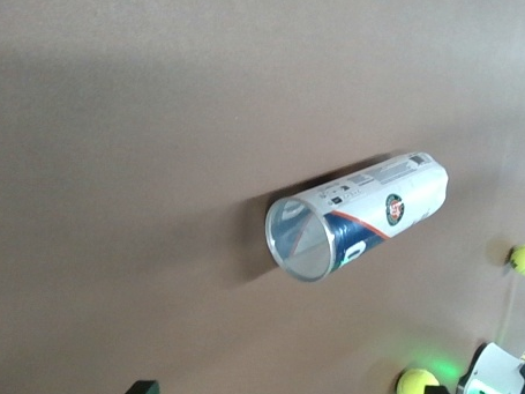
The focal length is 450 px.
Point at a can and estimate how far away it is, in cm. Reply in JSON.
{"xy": [322, 227], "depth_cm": 35.9}
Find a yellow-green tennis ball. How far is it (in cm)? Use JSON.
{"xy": [412, 383], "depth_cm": 69.4}
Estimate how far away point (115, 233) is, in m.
0.293
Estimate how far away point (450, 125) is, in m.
0.609
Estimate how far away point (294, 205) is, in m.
0.376
